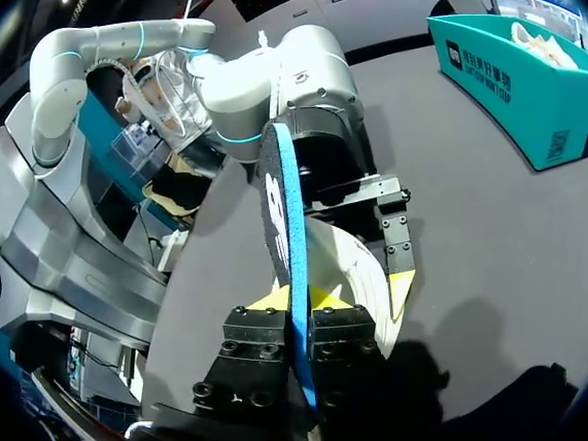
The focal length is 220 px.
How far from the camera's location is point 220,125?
278 millimetres

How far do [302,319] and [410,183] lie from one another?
222 mm

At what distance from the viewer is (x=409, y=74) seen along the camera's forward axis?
39.3 cm

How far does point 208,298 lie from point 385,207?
0.275m

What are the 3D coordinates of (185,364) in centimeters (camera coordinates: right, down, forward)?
(-15.9, 21.4, 24.1)

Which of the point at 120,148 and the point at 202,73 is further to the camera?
the point at 120,148

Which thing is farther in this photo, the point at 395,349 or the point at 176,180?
the point at 176,180

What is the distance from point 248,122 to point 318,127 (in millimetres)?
171

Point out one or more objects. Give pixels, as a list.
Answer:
- insole [279, 207]

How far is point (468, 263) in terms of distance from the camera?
0.154 meters

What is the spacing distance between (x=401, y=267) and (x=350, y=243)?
0.042 m

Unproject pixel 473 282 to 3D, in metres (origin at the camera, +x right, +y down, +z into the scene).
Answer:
(0.160, 0.060, 0.142)

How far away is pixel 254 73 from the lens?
232 millimetres

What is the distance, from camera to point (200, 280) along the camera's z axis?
1.086 feet

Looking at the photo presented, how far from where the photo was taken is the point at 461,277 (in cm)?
15.2

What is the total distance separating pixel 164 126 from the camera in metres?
1.011

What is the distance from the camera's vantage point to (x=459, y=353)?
116 millimetres

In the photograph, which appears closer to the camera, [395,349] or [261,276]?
[395,349]
